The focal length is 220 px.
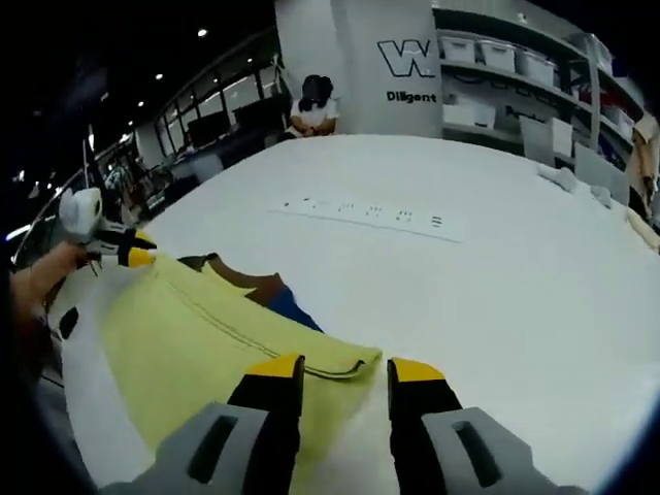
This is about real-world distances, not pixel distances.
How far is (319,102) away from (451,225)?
189.9 cm

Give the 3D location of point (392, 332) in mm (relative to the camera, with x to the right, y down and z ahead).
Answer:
(38, 57, 157)

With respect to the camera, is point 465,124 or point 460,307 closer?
point 460,307

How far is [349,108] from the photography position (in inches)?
78.63

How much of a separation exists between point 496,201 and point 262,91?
12.201ft

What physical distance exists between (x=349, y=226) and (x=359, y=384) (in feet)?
0.62

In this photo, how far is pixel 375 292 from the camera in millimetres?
188

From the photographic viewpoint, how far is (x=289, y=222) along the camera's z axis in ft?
0.98

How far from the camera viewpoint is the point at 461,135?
5.139 ft

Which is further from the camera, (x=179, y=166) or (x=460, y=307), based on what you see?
(x=179, y=166)

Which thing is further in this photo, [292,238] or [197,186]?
[197,186]

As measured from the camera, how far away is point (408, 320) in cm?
16.2

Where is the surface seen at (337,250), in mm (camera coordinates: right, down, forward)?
(-5, -9, 237)

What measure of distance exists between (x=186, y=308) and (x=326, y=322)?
0.517ft

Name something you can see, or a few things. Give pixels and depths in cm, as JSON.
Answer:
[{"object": "seated person", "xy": [315, 103], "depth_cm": 155.9}, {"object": "table", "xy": [516, 278], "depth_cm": 17.1}]

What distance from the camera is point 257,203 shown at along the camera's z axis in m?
0.37

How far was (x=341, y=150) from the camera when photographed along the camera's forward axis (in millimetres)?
583

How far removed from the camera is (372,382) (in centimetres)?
12.9
